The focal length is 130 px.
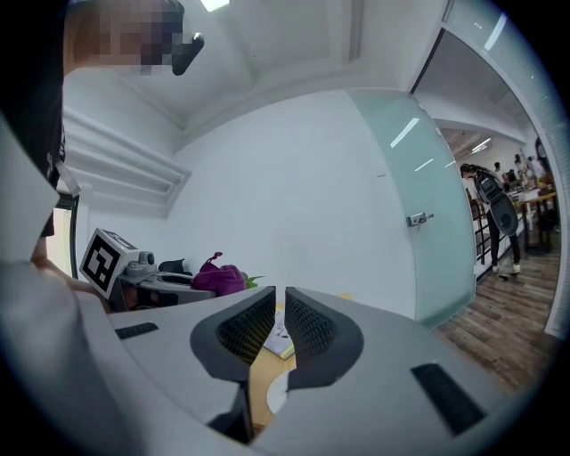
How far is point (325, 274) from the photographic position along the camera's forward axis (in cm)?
93.2

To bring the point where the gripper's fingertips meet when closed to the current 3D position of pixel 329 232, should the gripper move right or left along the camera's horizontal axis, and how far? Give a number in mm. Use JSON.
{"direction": "right", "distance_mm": 337}

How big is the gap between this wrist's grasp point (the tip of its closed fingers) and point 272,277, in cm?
98.1

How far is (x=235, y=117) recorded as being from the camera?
142.5 cm

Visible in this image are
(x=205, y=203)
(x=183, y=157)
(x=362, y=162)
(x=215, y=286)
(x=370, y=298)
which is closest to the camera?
(x=215, y=286)

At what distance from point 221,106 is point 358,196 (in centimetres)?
220.7

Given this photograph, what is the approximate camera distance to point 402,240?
82.6cm

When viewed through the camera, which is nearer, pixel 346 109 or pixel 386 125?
pixel 386 125

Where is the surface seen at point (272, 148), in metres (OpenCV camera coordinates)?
(-0.111, -0.689, 1.128)

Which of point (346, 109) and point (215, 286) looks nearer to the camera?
point (215, 286)

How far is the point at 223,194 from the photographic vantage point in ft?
3.91

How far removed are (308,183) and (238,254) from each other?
2.710ft

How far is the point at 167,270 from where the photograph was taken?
109.8 centimetres

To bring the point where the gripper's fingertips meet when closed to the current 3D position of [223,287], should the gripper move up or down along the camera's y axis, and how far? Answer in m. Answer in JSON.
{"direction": "down", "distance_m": 0.030}

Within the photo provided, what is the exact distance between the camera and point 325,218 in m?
0.98

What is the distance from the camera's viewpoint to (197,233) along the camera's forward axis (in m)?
1.22

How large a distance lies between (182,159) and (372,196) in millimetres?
2185

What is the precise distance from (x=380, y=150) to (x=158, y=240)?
8.239 feet

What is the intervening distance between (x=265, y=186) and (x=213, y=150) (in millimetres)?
846

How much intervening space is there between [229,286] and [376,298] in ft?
3.72

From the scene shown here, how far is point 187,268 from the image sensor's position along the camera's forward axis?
3.969 ft

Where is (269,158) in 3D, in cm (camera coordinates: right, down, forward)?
(-13.2, -57.6, 112.2)

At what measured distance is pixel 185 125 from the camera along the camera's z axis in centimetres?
164.3

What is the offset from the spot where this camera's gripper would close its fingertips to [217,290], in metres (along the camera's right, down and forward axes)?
(-0.080, 0.034, 0.048)

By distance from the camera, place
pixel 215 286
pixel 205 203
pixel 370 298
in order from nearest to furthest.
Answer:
1. pixel 215 286
2. pixel 370 298
3. pixel 205 203

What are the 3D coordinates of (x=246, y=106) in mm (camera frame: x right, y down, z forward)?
(-502, -1554, 1408)

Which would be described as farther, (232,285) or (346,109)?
(346,109)
